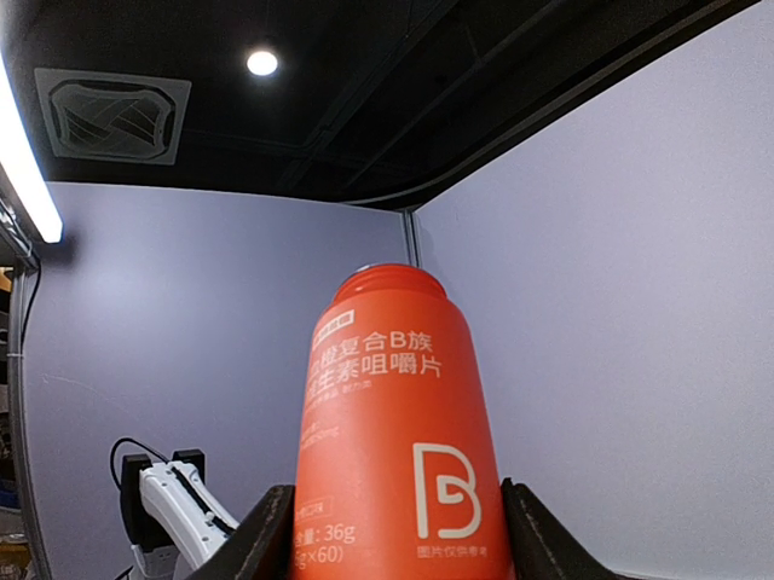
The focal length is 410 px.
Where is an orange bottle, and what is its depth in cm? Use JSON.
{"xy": [399, 502], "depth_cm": 6.9}
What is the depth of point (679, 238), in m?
0.576
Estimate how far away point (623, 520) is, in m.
0.605
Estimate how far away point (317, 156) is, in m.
2.885
